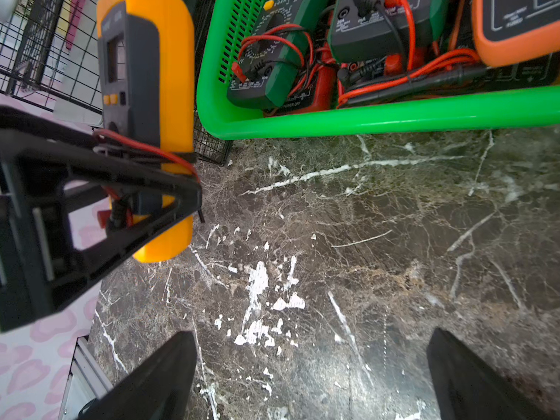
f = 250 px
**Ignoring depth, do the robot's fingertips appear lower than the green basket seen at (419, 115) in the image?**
Yes.

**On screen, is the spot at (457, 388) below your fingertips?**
Yes.

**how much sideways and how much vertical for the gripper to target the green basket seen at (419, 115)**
0.061 metres to the right and 0.066 metres up.

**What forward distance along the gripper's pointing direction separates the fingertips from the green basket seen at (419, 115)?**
0.086 metres.

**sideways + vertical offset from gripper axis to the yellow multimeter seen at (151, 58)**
0.083 metres to the left and 0.093 metres up.

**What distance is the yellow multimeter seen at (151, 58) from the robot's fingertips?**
0.150 metres.

